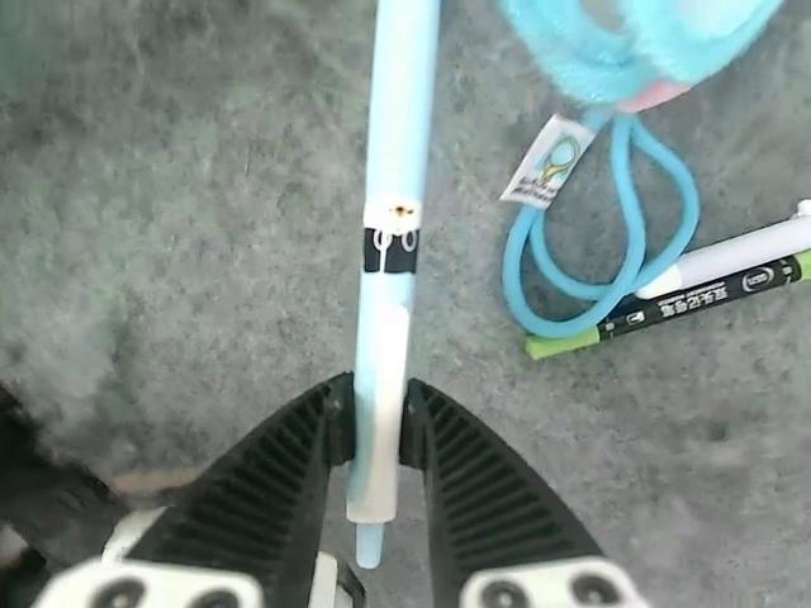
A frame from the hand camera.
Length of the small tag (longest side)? Best guess, 3.1 cm.
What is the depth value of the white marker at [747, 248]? It's 21.4 cm away.
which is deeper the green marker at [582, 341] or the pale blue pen The farther one is the green marker.
